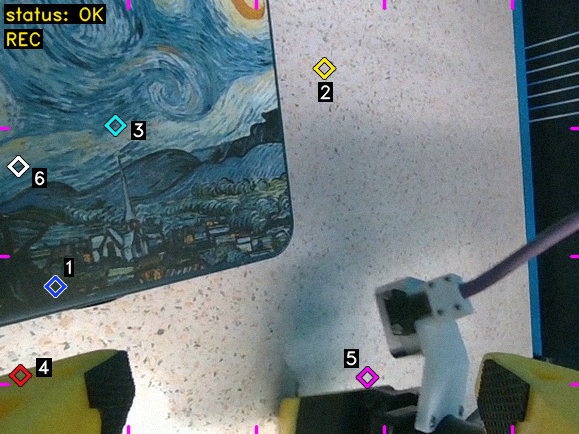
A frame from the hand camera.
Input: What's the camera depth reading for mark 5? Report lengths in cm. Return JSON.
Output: {"result_cm": 33.5}
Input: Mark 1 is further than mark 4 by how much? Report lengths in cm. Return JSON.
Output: {"result_cm": 4.7}
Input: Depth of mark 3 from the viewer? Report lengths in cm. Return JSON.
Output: {"result_cm": 13.6}
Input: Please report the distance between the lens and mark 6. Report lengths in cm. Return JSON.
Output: {"result_cm": 11.8}
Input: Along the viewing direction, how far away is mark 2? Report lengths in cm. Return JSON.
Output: {"result_cm": 31.4}
